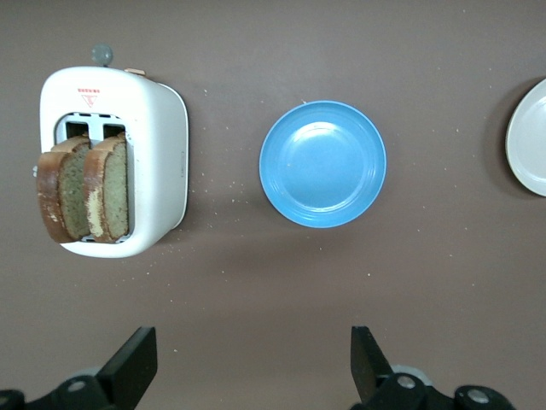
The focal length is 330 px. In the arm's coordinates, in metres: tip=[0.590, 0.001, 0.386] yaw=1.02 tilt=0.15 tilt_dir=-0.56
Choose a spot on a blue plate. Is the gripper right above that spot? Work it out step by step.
Blue plate: at (322, 157)
Spot straight below the gripper: (269, 192)
Offset right in the picture ≈ 0.086 m
Offset up in the picture ≈ 0.051 m
Picture right, in the arm's axes = (cos(yaw), sin(yaw)) = (cos(1.02), sin(1.02)) = (0.523, 0.852)
Picture up, in the arm's axes = (-sin(yaw), cos(yaw)) = (-0.852, 0.523)
Move = offset right × picture right + offset up × picture up = 0.086 × (0.523, 0.852) + 0.051 × (-0.852, 0.523) = (0.002, 0.100) m
Goal = tip + move = (0.590, 0.001) + (0.002, 0.100) = (0.592, 0.101) m
Distance to move = √(0.002² + 0.100²) = 0.100 m
Lined up (within 0.02 m)? 0.100 ≥ 0.02, so no
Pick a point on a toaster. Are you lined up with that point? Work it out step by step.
Toaster: at (99, 102)
Spot straight below the gripper: (269, 192)
Offset right in the picture ≈ -0.181 m
Offset up in the picture ≈ 0.131 m
Picture right, in the arm's axes = (cos(yaw), sin(yaw)) = (cos(1.02), sin(1.02)) = (0.523, 0.852)
Picture up, in the arm's axes = (-sin(yaw), cos(yaw)) = (-0.852, 0.523)
Move = offset right × picture right + offset up × picture up = -0.181 × (0.523, 0.852) + 0.131 × (-0.852, 0.523) = (-0.206, -0.086) m
Goal = tip + move = (0.590, 0.001) + (-0.206, -0.086) = (0.384, -0.085) m
Distance to move = √((-0.206)² + (-0.086)²) = 0.223 m
Lined up (within 0.02 m)? 0.223 ≥ 0.02, so no
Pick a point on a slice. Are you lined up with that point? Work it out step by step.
Slice: at (60, 175)
Spot straight below the gripper: (269, 192)
Offset right in the picture ≈ -0.198 m
Offset up in the picture ≈ 0.059 m
Picture right, in the arm's axes = (cos(yaw), sin(yaw)) = (cos(1.02), sin(1.02)) = (0.523, 0.852)
Picture up, in the arm's axes = (-sin(yaw), cos(yaw)) = (-0.852, 0.523)
Move = offset right × picture right + offset up × picture up = -0.198 × (0.523, 0.852) + 0.059 × (-0.852, 0.523) = (-0.154, -0.138) m
Goal = tip + move = (0.590, 0.001) + (-0.154, -0.138) = (0.436, -0.137) m
Distance to move = √((-0.154)² + (-0.138)²) = 0.207 m
Lined up (within 0.02 m)? 0.207 ≥ 0.02, so no
